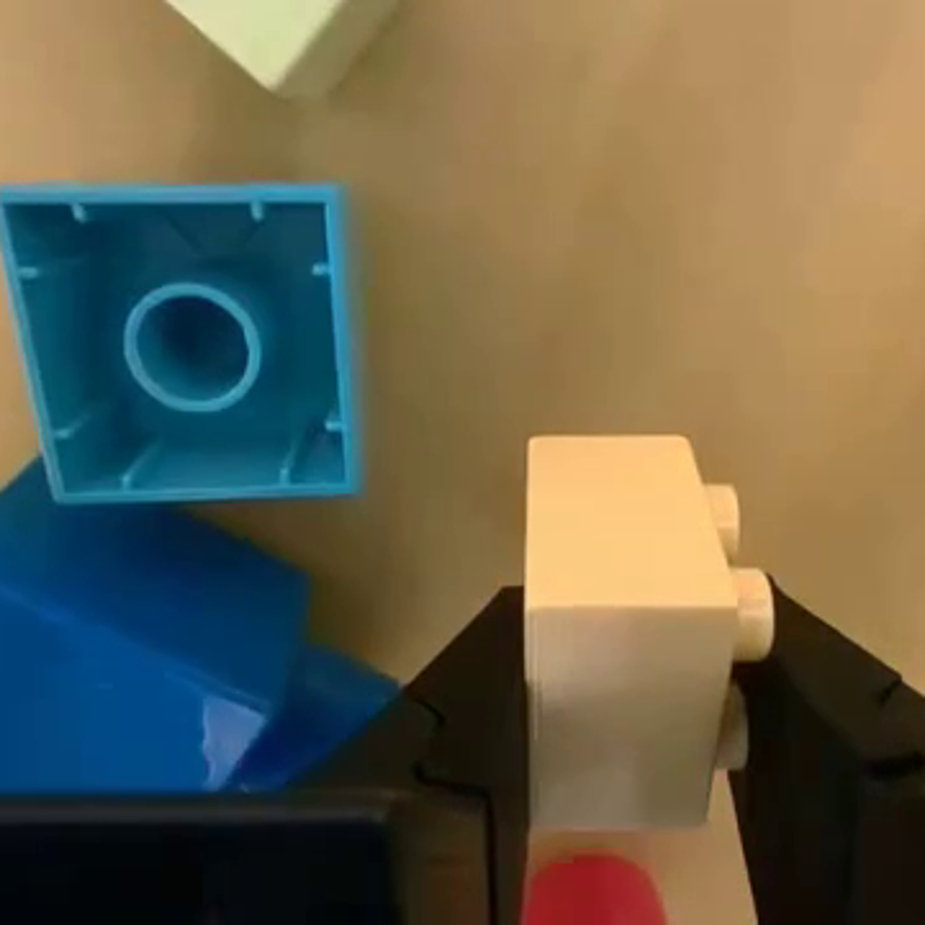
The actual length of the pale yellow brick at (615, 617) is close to 1.7 inches.
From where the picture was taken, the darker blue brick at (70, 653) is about 3.2 inches away.
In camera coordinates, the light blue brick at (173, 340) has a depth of 3.4 inches.
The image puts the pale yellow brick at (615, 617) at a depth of 2.9 inches.
